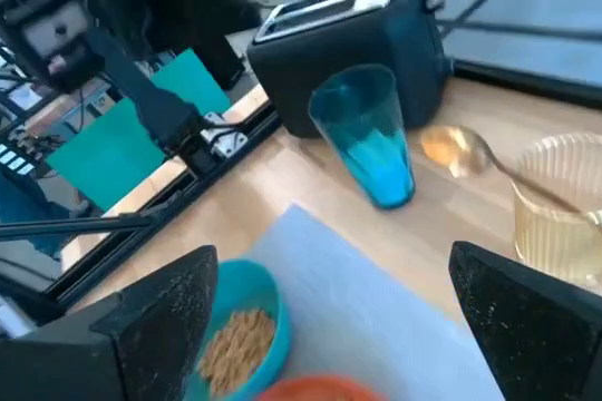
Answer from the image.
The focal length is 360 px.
Prompt: Distance and direction, both horizontal and vertical, from the gripper's aim to the gold spoon at column 452, row 145? Reply in plain English.
Response: 10.1 centimetres to the right and 0.0 centimetres up, then it's aligned.

Prompt: In this image, is the translucent teal cup at column 374, row 134 less than 10 centimetres from the tips of the fingers? Write 1 for yes and 0 for no.
Response: 0

Prompt: Along the gripper's pointing direction, would the gold spoon at column 452, row 145 lie beyond a 10 centimetres advance? Write 1 for yes and 0 for no.
Response: 1

